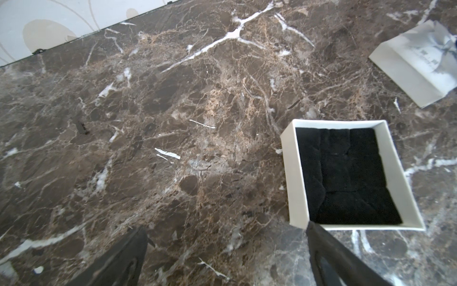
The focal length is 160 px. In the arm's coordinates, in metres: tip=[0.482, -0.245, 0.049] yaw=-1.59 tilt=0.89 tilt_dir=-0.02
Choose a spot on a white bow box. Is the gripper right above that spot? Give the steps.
White bow box: at (416, 58)
Spot straight below the gripper: (226, 228)
Offset right in the image ≈ 0.190 m
Offset up in the image ≈ 0.144 m
Image right, in the arm's axes = (cos(yaw), sin(yaw)) = (cos(-1.59), sin(-1.59)) = (-0.019, -1.000)
Image up, in the arm's axes = (-sin(yaw), cos(yaw)) = (1.000, -0.019)
Move = offset right × image right + offset up × image up = 0.190 × (-0.019, -1.000) + 0.144 × (1.000, -0.019) = (0.140, -0.193) m
New position = tip + move = (0.482, -0.245) + (0.140, -0.193) = (0.622, -0.438) m
Length of the move = √(0.140² + (-0.193)²) = 0.238 m
Lined up (within 0.02 m)? 0.238 ≥ 0.02, so no
